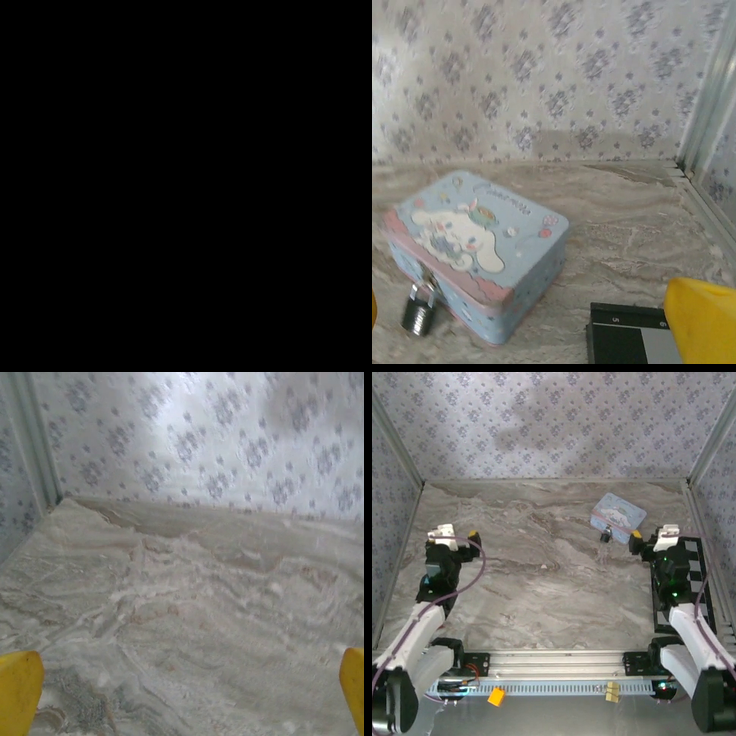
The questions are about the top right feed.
In gripper terms, how much left/right and up/down until the tool tip points at the padlock seen at (419, 312)? Roughly is fine. Answer in a sentence. Move 0.10 m to the left and 0.16 m down to align with the padlock seen at (419, 312).
The gripper tips — how far from the black-and-white checkered board seen at (630, 336)? Roughly is fine. Tell me briefly. Around 0.20 m, I'd say.
Lateral shift needed to align the end effector with the pale blue cartoon-printed tin seen at (475, 245)? Roughly is fine. Tell me briefly. Should be 0.04 m to the left.
